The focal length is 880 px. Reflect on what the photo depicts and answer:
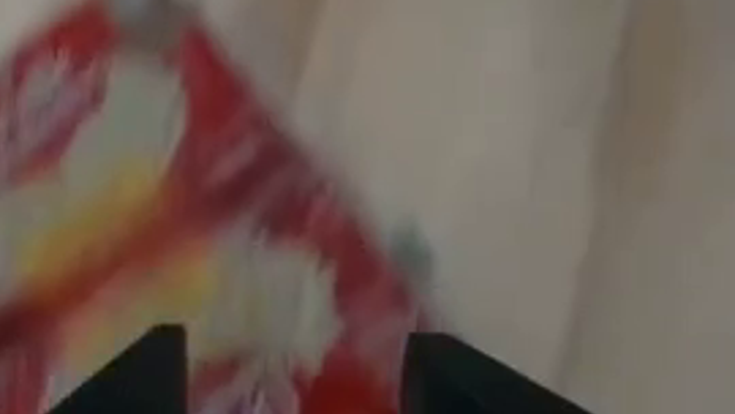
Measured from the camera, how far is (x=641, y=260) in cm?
30.9

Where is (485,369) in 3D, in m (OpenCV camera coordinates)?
(0.012, 0.017, 0.094)

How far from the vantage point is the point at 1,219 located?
0.31 metres

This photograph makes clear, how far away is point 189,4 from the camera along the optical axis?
0.33 meters

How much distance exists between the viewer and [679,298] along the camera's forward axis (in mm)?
305

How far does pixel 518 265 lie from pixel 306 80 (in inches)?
4.05

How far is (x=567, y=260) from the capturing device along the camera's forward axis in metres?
0.31

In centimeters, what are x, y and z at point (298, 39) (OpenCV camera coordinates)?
(-2.7, -6.4, 34.0)

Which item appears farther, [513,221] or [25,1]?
[25,1]

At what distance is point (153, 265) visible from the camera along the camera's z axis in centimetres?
29.9

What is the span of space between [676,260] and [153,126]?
0.605 ft

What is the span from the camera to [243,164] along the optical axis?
0.31 metres

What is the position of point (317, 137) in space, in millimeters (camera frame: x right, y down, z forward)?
(-19, -25, 327)

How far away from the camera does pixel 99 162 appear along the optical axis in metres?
0.31

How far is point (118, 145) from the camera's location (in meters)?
0.31

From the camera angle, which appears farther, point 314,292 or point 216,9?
point 216,9

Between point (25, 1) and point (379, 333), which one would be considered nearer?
point (379, 333)

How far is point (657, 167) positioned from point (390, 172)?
9.0 cm

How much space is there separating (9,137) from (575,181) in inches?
8.06

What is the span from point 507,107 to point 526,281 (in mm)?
64

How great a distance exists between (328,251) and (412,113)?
2.54 inches
